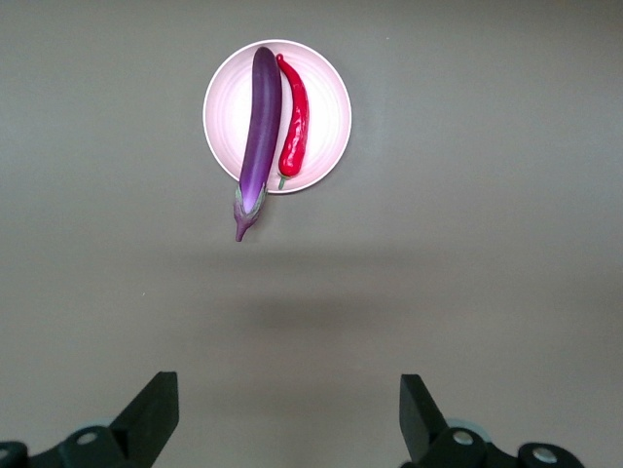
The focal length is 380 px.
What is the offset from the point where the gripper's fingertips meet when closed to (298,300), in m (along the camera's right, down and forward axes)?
(-0.014, 0.031, 0.398)

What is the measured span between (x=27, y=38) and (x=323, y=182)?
1.459ft

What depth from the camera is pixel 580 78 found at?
516 mm

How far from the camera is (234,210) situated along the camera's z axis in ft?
1.779

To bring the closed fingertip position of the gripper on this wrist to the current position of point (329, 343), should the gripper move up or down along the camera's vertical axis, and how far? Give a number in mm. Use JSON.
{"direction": "down", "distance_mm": 97}

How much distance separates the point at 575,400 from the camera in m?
0.586

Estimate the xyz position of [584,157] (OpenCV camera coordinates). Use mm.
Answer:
(383, -114, 530)

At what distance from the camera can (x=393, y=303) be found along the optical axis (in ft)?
1.846

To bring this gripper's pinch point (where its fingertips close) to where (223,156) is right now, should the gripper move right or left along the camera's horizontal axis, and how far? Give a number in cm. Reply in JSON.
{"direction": "left", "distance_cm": 11.4}

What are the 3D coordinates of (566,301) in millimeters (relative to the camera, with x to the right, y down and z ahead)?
(378, 95, 562)

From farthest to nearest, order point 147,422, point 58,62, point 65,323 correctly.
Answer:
point 65,323
point 58,62
point 147,422

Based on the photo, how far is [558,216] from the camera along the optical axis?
0.543 m

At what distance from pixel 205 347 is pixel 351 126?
1.283 feet

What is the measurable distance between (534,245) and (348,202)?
0.282 m

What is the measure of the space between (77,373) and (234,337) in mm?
252

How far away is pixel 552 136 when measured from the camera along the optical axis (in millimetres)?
526

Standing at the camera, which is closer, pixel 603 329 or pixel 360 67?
pixel 360 67

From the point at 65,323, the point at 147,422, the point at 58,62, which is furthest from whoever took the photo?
the point at 65,323

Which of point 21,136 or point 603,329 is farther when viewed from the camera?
point 603,329

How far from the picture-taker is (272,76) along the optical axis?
47.6 centimetres

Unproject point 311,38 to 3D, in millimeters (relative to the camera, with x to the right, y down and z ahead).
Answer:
(-5, -271, 509)

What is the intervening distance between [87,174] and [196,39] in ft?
0.797

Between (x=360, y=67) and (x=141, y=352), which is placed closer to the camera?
(x=360, y=67)

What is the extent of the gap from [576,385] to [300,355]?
1.422ft

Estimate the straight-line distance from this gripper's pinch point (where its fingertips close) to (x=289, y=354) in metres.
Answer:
0.426

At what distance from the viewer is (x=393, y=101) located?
52.1 cm

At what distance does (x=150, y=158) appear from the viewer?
53.1 cm
